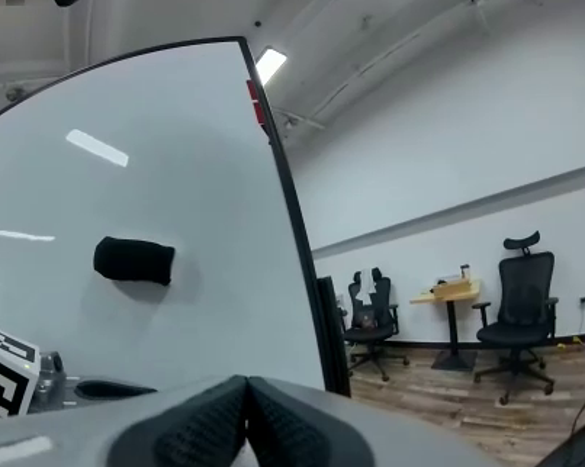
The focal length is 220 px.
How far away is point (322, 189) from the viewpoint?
3.257 m

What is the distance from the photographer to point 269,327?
307 mm

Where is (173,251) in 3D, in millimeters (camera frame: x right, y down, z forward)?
(-158, 21, 263)

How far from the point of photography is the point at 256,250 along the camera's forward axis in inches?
12.99

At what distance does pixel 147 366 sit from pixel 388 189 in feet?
9.079

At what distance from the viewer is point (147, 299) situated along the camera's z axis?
0.262 meters

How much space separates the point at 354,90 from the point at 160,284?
10.240ft

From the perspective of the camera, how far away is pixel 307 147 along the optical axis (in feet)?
11.348

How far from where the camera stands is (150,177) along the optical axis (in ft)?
1.013

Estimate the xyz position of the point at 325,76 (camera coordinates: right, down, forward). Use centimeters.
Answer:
(43.3, -179.4, 232.8)

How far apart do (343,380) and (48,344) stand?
493 mm

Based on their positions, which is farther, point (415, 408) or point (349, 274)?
point (349, 274)

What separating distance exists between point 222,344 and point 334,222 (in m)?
2.940

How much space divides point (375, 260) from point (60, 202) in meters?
2.935

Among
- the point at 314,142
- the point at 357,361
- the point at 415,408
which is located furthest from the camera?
the point at 314,142

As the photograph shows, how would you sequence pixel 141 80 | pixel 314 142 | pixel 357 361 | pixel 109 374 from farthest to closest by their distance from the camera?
1. pixel 314 142
2. pixel 357 361
3. pixel 141 80
4. pixel 109 374

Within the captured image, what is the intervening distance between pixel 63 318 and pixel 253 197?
1.210ft

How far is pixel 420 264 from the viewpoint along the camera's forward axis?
7.743ft

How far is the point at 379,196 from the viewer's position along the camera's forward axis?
264.0 cm

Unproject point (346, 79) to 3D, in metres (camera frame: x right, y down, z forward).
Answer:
(0.678, -1.811, 2.399)

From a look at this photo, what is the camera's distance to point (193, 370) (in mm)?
257

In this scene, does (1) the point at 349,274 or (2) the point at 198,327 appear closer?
(2) the point at 198,327

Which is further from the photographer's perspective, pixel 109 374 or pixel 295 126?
pixel 295 126
